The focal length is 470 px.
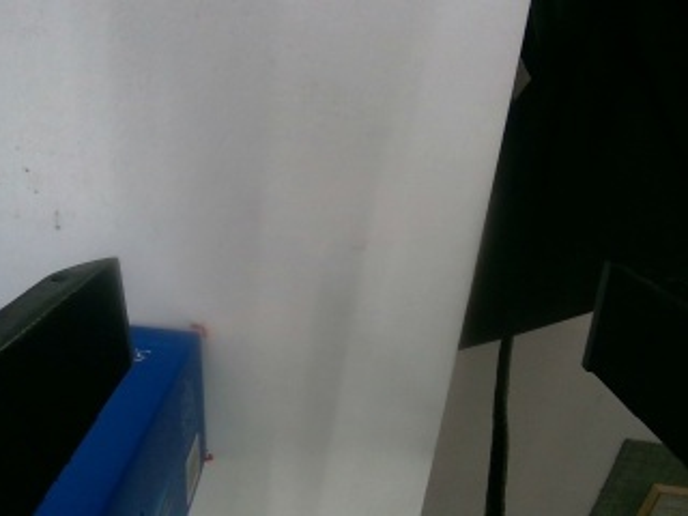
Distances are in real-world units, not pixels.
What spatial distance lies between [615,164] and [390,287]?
0.744 feet

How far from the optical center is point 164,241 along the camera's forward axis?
0.790 feet

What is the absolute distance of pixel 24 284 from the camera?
249 mm

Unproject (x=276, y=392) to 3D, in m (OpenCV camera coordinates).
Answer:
(-0.041, 0.080, 0.276)

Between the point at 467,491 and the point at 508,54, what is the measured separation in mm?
1159

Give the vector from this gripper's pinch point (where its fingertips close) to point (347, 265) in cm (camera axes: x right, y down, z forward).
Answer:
(0.0, -0.4, 13.4)

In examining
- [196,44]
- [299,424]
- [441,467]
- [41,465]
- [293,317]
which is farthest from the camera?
[441,467]

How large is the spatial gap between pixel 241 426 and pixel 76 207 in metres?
0.161

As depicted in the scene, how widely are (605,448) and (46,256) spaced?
4.070ft

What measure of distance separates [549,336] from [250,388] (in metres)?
0.851

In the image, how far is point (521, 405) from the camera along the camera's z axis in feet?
3.476

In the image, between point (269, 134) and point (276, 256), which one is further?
point (276, 256)

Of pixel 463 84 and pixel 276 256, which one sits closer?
pixel 463 84

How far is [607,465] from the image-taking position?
113.8 centimetres

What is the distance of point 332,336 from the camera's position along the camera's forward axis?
26.3 centimetres

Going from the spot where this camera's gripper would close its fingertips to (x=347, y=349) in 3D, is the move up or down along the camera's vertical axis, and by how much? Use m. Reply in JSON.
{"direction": "down", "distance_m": 0.044}

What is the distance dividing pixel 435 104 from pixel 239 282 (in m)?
0.133

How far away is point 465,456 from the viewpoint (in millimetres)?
1098

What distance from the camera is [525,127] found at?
1.278 ft

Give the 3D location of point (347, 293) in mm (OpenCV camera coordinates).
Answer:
(1, 19, 253)

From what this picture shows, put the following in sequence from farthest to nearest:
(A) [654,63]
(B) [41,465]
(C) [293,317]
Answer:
(A) [654,63]
(C) [293,317]
(B) [41,465]

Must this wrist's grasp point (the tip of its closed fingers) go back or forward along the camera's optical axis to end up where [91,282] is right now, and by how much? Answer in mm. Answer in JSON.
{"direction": "back", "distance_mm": 34}

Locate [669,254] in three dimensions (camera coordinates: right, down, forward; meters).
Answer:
(0.257, -0.003, 0.387)

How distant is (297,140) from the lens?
0.224m

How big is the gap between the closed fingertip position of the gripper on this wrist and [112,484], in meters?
0.124

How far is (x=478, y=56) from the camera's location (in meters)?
0.212

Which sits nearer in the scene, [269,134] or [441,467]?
[269,134]
